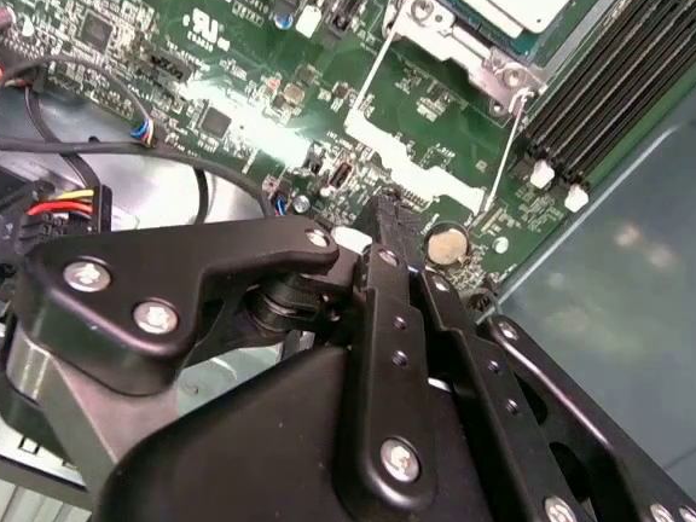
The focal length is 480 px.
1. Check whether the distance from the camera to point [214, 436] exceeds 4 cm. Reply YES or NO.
YES
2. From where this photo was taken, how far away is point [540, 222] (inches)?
About 9.1 in
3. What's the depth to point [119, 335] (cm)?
About 6.5 cm
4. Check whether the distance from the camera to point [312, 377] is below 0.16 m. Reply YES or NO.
YES
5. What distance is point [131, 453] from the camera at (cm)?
About 5.9 cm
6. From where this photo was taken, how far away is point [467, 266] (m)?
About 0.245 m
